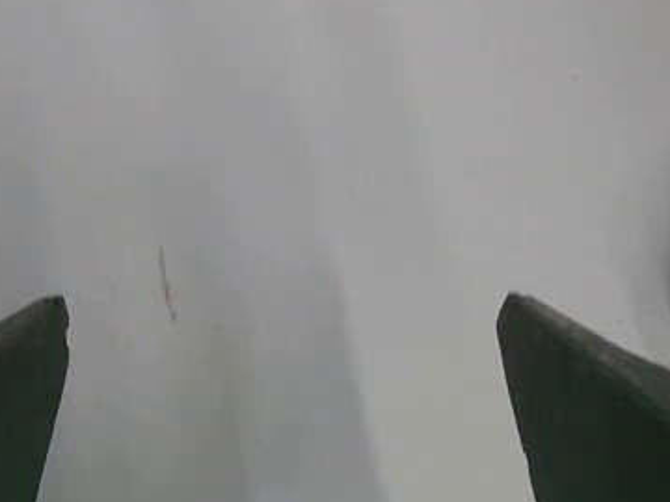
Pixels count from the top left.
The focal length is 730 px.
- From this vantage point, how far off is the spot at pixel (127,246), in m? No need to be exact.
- The camera is separated from the spot at pixel (127,246) by 0.23 metres.
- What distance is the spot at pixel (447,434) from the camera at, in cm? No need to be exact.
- From the lens, the spot at pixel (447,434) is about 21 centimetres away.
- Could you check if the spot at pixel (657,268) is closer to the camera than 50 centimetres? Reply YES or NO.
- YES.
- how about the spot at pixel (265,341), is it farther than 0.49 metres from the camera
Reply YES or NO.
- NO.
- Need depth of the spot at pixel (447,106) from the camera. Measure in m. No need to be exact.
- The range from the camera to the spot at pixel (447,106) is 0.24 metres.
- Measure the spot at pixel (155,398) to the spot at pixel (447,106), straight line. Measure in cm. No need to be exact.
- The estimated distance from the spot at pixel (447,106) to the spot at pixel (155,398) is 13 centimetres.
